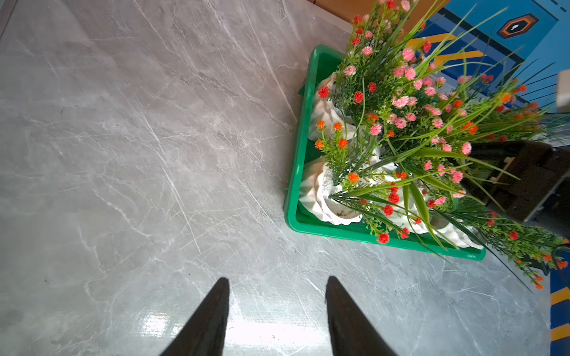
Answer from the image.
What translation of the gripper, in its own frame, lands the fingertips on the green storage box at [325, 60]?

6.8 centimeters right, 9.7 centimeters up, 27.3 centimeters forward

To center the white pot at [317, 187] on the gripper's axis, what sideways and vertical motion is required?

4.7 centimeters right, 3.5 centimeters down

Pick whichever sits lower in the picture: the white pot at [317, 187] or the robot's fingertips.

the robot's fingertips

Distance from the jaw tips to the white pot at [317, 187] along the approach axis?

~14.9 centimeters

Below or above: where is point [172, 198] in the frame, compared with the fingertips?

above

